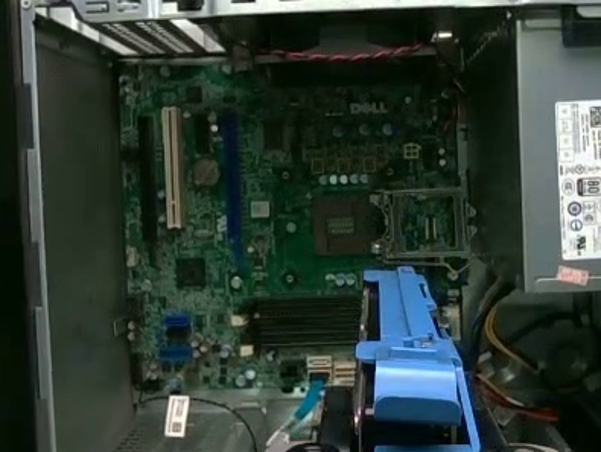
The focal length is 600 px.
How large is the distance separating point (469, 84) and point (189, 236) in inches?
8.89

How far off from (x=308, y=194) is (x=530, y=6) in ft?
0.692

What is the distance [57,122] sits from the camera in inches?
12.77

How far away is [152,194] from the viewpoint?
0.441 meters

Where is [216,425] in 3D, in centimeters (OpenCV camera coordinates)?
(-5.7, 13.9, 43.9)

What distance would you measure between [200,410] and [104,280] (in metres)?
0.118

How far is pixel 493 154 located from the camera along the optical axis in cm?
33.9

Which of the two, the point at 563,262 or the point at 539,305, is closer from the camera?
the point at 563,262

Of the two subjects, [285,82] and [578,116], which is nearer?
[578,116]

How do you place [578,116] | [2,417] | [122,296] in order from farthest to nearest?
[122,296]
[2,417]
[578,116]

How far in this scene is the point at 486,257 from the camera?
1.229 feet

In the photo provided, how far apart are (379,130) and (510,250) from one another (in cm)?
14.9

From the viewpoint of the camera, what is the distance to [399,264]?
42.5 centimetres

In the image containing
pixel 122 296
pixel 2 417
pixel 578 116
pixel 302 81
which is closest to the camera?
pixel 578 116

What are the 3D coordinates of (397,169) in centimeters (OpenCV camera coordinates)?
(7.0, -4.0, 42.3)

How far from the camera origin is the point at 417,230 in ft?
1.391

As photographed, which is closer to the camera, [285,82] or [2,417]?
[2,417]

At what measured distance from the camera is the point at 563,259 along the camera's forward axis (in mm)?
283

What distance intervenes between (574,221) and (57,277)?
0.261 m

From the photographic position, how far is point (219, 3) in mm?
275

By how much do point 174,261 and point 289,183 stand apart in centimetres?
10.1

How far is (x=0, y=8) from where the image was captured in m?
0.286

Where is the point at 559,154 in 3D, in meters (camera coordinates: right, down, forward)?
(0.126, -0.035, 0.279)
